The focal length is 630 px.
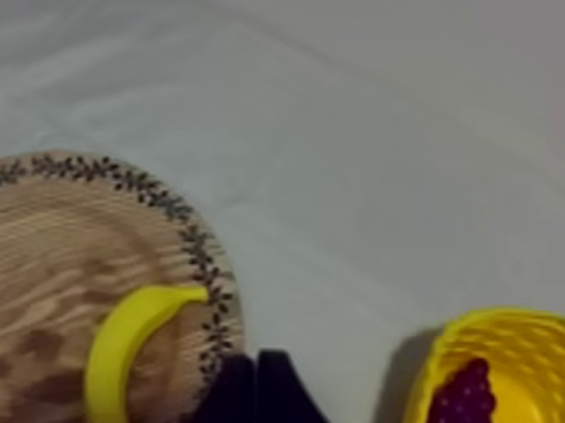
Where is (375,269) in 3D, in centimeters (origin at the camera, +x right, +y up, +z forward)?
(7.6, -4.7, 50.7)

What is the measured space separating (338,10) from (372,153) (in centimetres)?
14.6

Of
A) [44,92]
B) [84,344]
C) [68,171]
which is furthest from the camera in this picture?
[44,92]

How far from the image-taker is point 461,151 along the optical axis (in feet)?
1.898

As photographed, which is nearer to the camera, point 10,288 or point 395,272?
point 10,288

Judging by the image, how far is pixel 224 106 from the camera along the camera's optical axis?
0.558 m

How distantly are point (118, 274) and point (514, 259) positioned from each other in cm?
34.0

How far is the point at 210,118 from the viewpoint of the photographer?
0.550m

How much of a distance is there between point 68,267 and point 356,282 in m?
0.228

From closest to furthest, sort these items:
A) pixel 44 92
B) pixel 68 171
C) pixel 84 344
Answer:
pixel 84 344
pixel 68 171
pixel 44 92

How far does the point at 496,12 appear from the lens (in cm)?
51.3

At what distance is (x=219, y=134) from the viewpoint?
54.4 cm

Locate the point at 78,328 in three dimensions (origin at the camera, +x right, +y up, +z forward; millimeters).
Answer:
(-152, -87, 443)

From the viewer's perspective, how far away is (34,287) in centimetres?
45.3

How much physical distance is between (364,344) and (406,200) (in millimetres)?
139

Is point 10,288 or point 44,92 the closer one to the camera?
point 10,288

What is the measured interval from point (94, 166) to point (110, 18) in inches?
7.04

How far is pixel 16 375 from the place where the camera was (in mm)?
419

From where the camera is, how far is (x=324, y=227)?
0.517 metres

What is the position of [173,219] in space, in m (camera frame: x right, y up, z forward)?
(-0.086, -0.006, 0.488)

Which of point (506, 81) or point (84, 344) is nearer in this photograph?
point (84, 344)

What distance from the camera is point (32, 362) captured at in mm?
426

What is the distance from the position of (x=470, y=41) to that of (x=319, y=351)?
1.019ft
